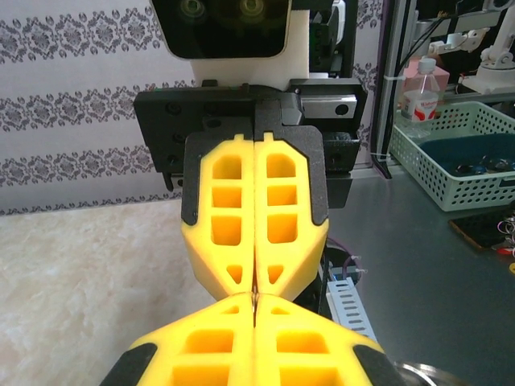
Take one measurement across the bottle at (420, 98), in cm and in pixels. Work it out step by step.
Physical size ~ 16.2 cm
Edge pixels: (415, 136), (426, 58)
Size in pixels = sqrt((426 - 415)**2 + (136 - 58)**2) = 79 px
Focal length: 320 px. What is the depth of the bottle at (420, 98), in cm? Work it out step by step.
Depth = focal length * physical size / size in pixels = 320 * 16.2 / 79 = 65.6 cm
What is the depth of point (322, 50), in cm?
23.4
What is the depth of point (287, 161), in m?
0.119
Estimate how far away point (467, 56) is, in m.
1.102
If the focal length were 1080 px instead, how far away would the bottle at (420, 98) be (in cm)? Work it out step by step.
Depth = focal length * physical size / size in pixels = 1080 * 16.2 / 79 = 221.5 cm
